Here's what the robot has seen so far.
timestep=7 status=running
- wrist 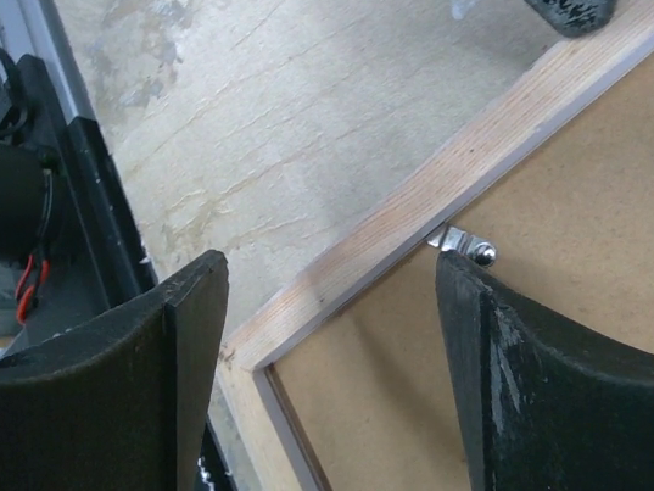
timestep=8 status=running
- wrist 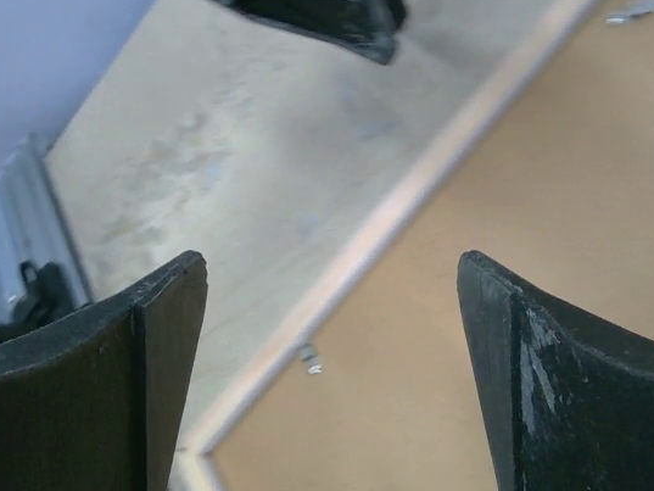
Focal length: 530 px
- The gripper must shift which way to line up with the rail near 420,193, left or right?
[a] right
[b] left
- a
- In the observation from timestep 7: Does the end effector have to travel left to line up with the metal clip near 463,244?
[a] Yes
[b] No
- b
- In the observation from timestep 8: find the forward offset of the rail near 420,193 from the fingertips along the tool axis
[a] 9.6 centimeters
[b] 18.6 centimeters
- a
